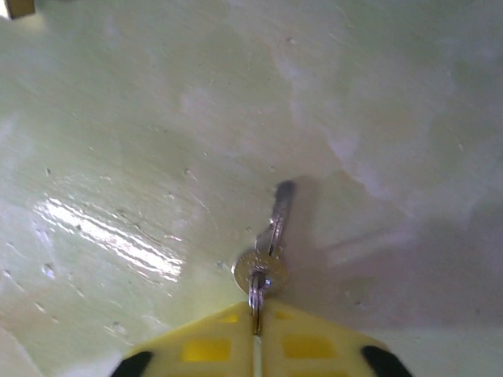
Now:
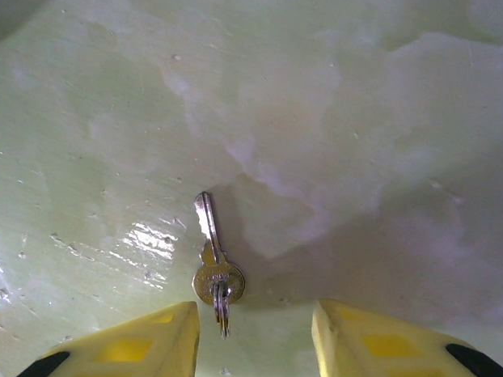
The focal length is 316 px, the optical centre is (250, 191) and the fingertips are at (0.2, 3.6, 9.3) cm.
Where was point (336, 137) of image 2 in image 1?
[441, 146]
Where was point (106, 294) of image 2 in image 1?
[168, 281]
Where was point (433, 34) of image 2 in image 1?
out of view
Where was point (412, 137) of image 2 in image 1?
out of view
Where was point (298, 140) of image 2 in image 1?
[403, 144]
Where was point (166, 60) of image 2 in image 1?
[279, 42]
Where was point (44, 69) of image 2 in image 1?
[141, 30]
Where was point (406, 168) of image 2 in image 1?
out of view
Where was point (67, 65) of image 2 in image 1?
[168, 29]
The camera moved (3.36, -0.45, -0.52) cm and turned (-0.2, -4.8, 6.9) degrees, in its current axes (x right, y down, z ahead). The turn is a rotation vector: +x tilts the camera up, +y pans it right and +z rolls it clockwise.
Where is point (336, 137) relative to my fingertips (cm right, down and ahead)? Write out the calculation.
Same point in image 1: (441, 146)
Lens distortion: small
With the camera's turn undone = (441, 146) rotated by (0.2, 4.8, -6.9) degrees = (472, 117)
Parallax in x = 472 - 336 = 136 px
Pixels from centre = 472 - 250 = 222 px
Depth = (focal length · move right - pixels from centre · move ahead) / parallax = (316 · 3.36 - 222 · (-0.52)) / 136 = (1061.76 - (-115.44)) / 136 = 1177.2 / 136 = 8.7 cm
Right of the camera = (x - centre x) · depth / focal length = (336 - 250) · 8.7 / 316 = 2.4 cm
Down from the camera = (y - centre y) · depth / focal length = (137 - 191) · 8.7 / 316 = -1.5 cm
Offset = (right, down, depth) - fingertips = (2.4, -1.5, 8.7) - (0.2, 3.6, 9.3) = (2.2, -5.1, -0.6) cm
Between the fingers? no
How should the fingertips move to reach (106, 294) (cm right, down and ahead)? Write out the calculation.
Same point in image 1: (168, 281)
Lens distortion: small
With the camera's turn undone = (168, 281) rotated by (0.2, 4.8, -6.9) degrees = (207, 286)
Parallax in x = 207 - 106 = 101 px
Pixels from centre = 207 - 250 = -43 px
Depth = (focal length · move right - pixels from centre · move ahead) / parallax = (316 · 3.36 - (-43) · (-0.52)) / 101 = (1061.76 - 22.36) / 101 = 1039.4 / 101 = 10.3 cm
Right of the camera = (x - centre x) · depth / focal length = (106 - 250) · 10.3 / 316 = -4.7 cm
Down from the camera = (y - centre y) · depth / focal length = (294 - 191) · 10.3 / 316 = 3.4 cm
Offset = (right, down, depth) - fingertips = (-4.7, 3.4, 10.3) - (0.2, 3.6, 9.3) = (-4.9, -0.2, 1.0) cm
Between the fingers? maybe
